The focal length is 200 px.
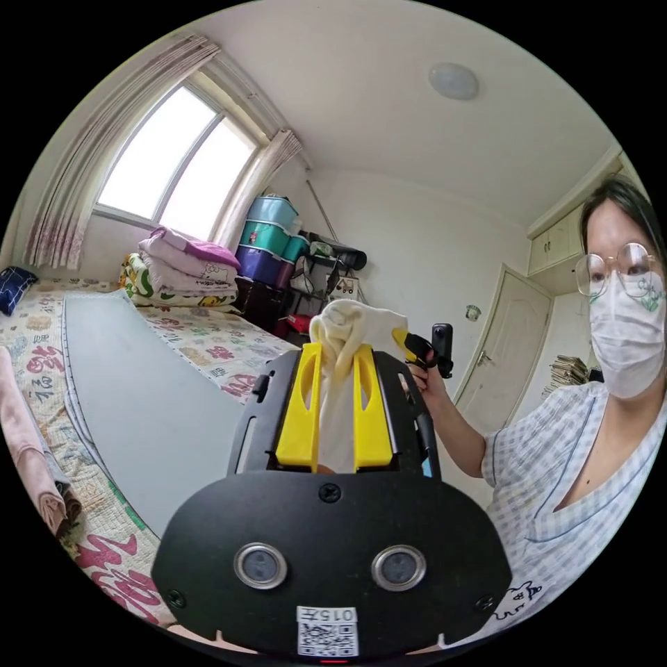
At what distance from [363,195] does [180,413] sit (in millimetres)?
3436

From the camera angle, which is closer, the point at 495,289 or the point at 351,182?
the point at 495,289

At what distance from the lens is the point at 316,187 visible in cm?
280.0

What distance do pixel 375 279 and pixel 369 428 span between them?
2.747m

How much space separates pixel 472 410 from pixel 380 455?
10.340 feet

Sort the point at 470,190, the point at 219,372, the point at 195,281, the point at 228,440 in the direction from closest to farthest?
the point at 228,440, the point at 219,372, the point at 195,281, the point at 470,190

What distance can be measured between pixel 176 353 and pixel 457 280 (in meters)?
3.021

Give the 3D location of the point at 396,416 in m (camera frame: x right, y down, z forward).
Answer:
(0.025, 0.031, 0.075)

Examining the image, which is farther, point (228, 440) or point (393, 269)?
point (393, 269)

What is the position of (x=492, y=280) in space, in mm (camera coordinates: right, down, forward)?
(2241, -854, 2155)

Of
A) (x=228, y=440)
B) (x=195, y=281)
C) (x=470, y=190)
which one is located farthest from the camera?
(x=470, y=190)

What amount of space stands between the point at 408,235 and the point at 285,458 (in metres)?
3.045

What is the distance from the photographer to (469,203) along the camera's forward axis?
2.123 metres

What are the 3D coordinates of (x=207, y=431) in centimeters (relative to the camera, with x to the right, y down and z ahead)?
(-35.3, 25.2, 43.9)

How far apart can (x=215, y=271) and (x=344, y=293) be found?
1.635 m

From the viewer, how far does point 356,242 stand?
2.663 metres

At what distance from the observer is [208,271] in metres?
1.341

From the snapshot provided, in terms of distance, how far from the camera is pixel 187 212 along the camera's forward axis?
1.659 m

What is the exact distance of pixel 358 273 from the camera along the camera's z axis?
2.675 metres

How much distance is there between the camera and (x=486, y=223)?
2087mm

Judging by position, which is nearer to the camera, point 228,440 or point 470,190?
point 228,440

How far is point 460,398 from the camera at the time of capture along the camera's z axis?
7.732 ft

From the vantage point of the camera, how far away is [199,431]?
424mm
